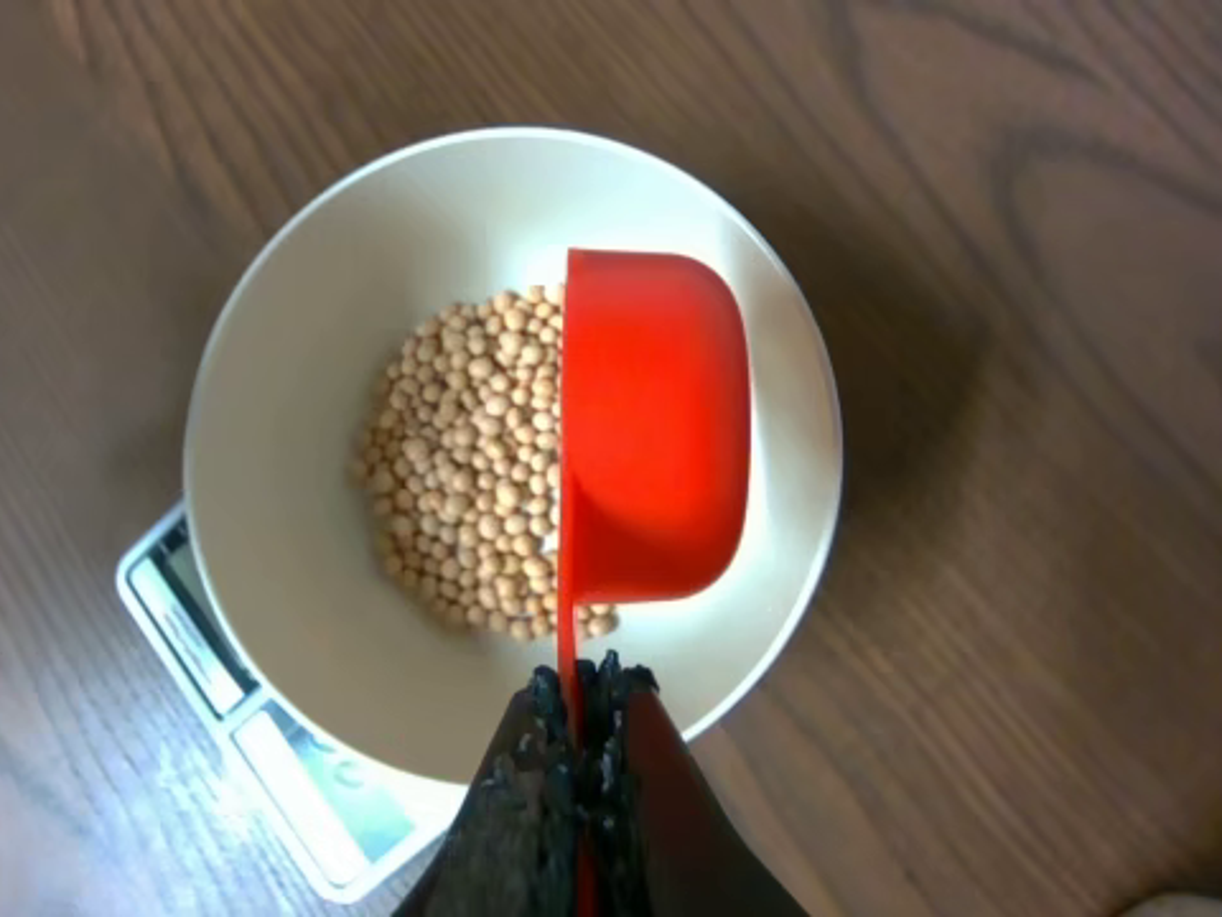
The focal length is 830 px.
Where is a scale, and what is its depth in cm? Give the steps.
Pixel: (360, 813)
Endpoints: (119, 567), (408, 858)
Span in pixels = √((408 - 119)² + (858 - 567)²) = 410 px
True span ≈ 15.2 cm
Distance = focal length × true span / span in pixels = 830 × 15.2 / 410 = 30.8 cm
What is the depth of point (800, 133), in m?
0.309
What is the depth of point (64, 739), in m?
0.322
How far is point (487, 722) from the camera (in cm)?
22.6
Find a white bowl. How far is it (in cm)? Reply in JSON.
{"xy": [451, 225], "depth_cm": 24.4}
